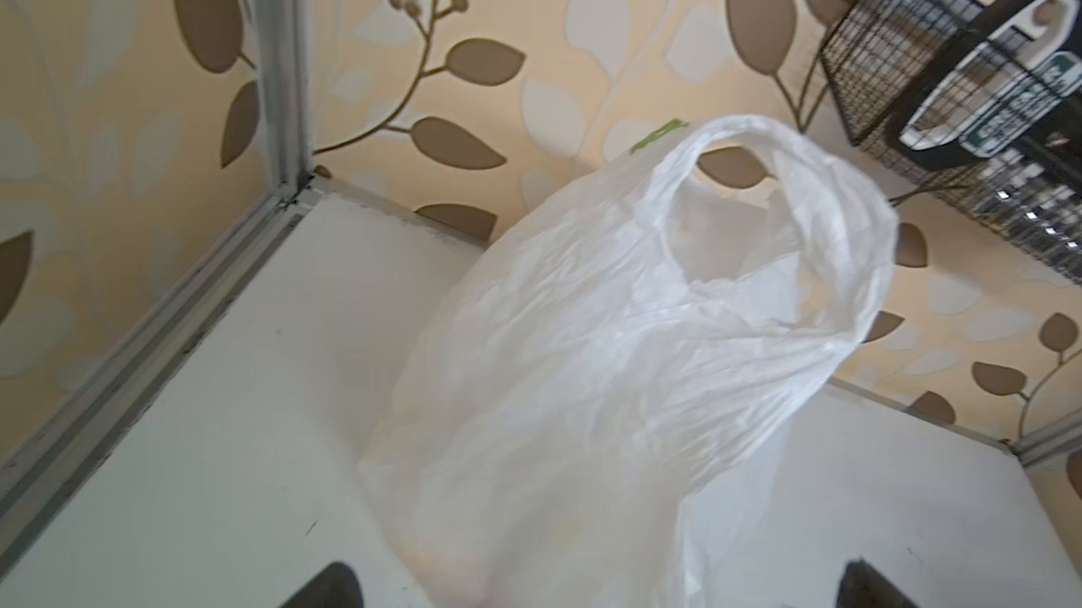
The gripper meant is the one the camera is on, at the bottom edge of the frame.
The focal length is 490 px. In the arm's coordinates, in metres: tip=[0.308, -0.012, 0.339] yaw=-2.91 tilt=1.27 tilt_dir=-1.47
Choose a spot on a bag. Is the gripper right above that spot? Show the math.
Bag: at (634, 336)
Where the gripper would land: below the image
Error right in the image ≈ 0.046 m
Error up in the image ≈ 0.129 m
Image right, in the arm's axes = (cos(yaw), sin(yaw)) = (cos(-2.91), sin(-2.91)) = (-0.973, -0.230)
Image up, in the arm's axes = (-sin(yaw), cos(yaw)) = (0.230, -0.973)
Move = error right × image right + error up × image up = 0.046 × (-0.973, -0.230) + 0.129 × (0.230, -0.973) = (-0.015, -0.136) m
New position = tip + move = (0.308, -0.012) + (-0.015, -0.136) = (0.293, -0.148) m
Length of the move = √((-0.015)² + (-0.136)²) = 0.137 m
Lined up (within 0.02 m)? 0.137 ≥ 0.02, so no
